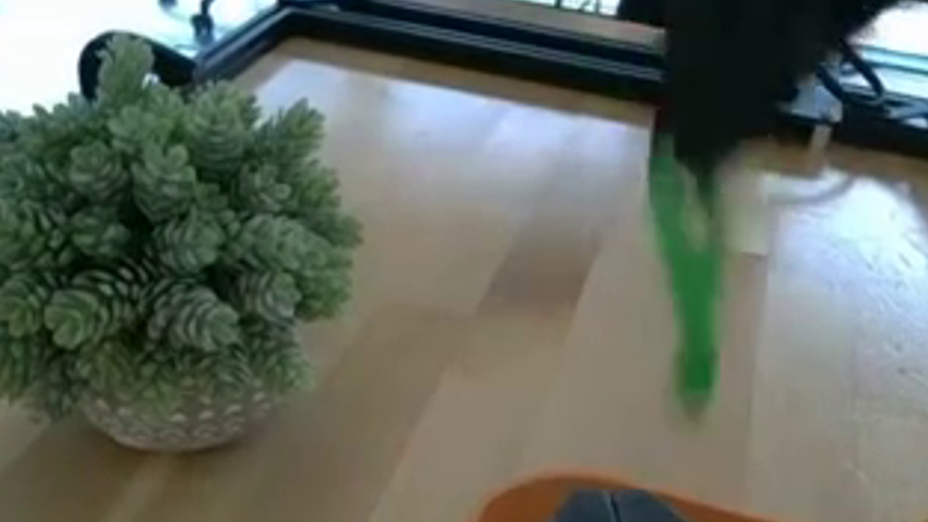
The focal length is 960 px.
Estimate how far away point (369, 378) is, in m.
0.437
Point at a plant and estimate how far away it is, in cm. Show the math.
Location: (149, 238)
Edges: (62, 414), (186, 94)
Size in pixels = sqrt((186 - 62)^2 + (414 - 94)^2) = 343 px
Real size: about 11.9 cm
Depth = focal length * real size / size in pixels = 960 * 11.9 / 343 = 33.3 cm
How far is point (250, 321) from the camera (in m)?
0.325
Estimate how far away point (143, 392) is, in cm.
32.3
